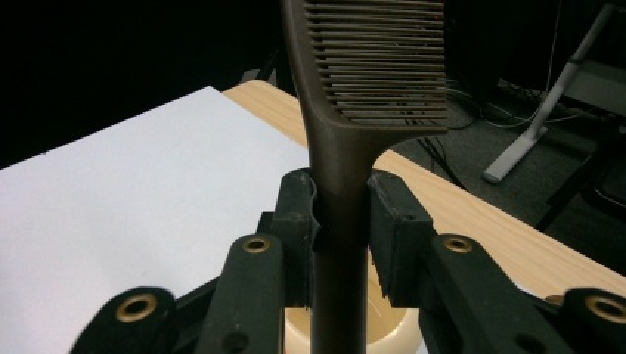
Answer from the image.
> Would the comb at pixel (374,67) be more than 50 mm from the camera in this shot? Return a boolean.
true
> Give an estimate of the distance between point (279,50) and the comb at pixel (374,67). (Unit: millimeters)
Close to 1417 mm.
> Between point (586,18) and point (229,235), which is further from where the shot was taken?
Point (586,18).
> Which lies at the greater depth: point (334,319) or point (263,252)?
That would be point (334,319).
